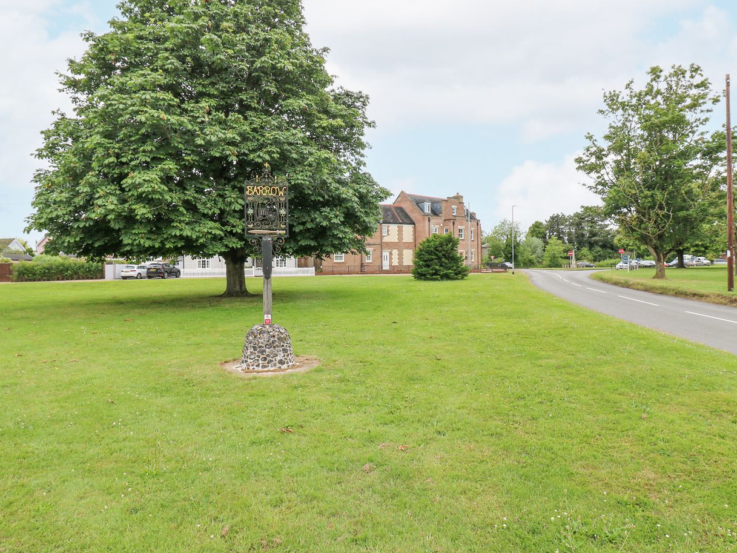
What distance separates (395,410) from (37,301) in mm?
22778

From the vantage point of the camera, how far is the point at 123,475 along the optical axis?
454cm

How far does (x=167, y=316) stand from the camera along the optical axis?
16.0m

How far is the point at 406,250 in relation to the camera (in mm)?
63740

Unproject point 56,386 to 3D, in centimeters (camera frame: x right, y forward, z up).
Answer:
(-530, 748, -186)

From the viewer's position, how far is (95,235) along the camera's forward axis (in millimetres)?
16600

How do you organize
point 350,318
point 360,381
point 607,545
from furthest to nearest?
point 350,318, point 360,381, point 607,545

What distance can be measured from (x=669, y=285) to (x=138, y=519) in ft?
107

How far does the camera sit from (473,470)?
4.55m

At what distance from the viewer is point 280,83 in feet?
60.7

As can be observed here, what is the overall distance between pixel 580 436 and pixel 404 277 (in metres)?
41.5

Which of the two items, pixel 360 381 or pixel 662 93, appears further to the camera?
pixel 662 93

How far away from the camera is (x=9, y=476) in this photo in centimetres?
450

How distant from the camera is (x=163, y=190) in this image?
47.8 feet

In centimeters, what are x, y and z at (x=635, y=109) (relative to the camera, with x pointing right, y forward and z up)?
(2337, 3774, 1460)

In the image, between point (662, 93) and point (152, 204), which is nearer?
point (152, 204)

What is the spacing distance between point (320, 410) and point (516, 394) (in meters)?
3.06

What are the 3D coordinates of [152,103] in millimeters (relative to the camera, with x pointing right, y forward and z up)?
(-7571, 15106, 6047)

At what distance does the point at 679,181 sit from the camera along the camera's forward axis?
1401 inches

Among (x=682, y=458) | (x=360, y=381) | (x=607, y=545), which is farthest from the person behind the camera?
(x=360, y=381)

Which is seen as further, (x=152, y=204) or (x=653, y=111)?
(x=653, y=111)

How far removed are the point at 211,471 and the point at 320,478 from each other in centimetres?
117

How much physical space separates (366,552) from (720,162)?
46348mm
